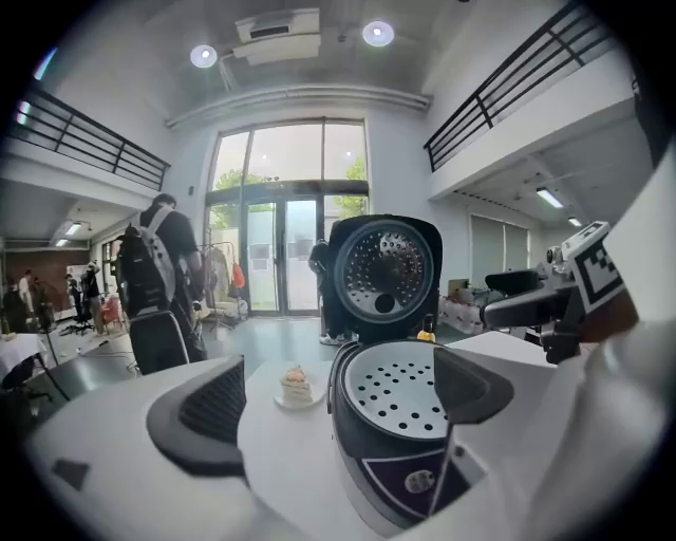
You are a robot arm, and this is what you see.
[INFO] distance from camera to the surface at 395,180: 275cm
[INFO] the tray at 407,387 depth value: 24cm
[INFO] front-most of the surface at 447,234, the surface at 280,368: the surface at 280,368
[INFO] the surface at 475,312 camera distance: 213cm
[INFO] the surface at 322,346 depth (from camera): 207cm
[INFO] the surface at 447,234 to the surface at 475,312 straight line: 165cm
[INFO] 3D dist the tray at 407,387 to the surface at 322,346: 202cm
[INFO] depth at the surface at 425,143: 267cm
